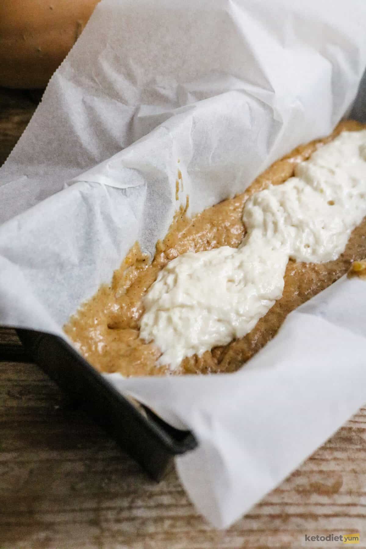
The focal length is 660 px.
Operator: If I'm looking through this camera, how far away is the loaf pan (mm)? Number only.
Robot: 339
